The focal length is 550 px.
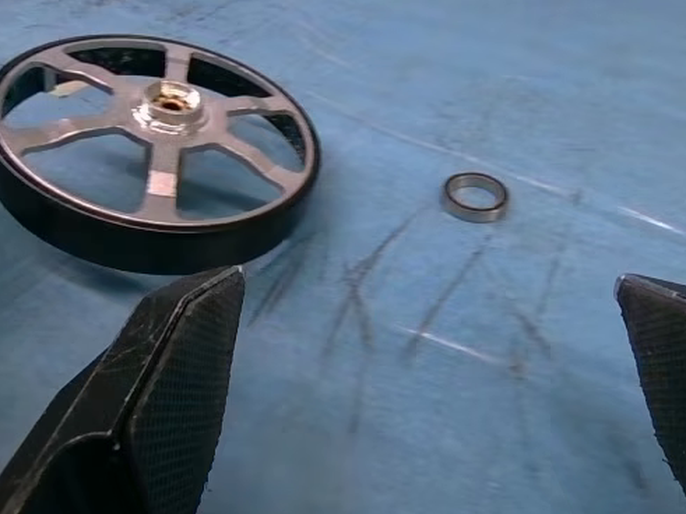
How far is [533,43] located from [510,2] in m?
0.049

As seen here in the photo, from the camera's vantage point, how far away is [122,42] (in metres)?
0.165

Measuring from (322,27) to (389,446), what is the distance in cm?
20.1

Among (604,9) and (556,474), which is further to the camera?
(604,9)

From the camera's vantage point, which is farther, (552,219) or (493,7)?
(493,7)

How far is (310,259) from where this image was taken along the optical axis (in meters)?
0.151

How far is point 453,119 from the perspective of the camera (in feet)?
0.655

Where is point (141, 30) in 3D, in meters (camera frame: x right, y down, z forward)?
(-0.091, -0.103, 0.247)

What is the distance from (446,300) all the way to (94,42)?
126 millimetres

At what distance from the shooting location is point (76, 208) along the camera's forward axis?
0.126 m

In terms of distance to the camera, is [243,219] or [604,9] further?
[604,9]

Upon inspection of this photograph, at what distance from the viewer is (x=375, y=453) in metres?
0.113

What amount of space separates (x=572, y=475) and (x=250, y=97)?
0.134 metres

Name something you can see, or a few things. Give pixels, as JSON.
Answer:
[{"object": "small metal ring", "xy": [474, 196]}]

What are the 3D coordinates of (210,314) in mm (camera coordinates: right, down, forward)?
(-20, 9, 85)

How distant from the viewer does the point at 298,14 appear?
0.857ft

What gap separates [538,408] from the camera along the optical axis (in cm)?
11.9

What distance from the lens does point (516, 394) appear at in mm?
121
